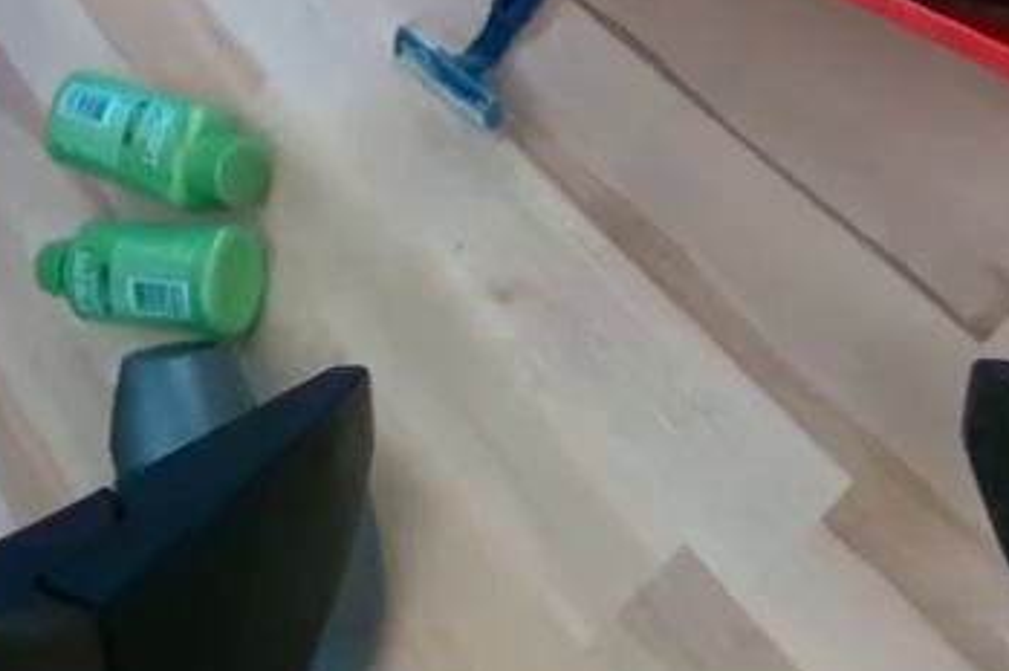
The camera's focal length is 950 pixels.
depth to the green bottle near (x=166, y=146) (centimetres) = 31
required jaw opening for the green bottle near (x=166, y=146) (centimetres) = 3
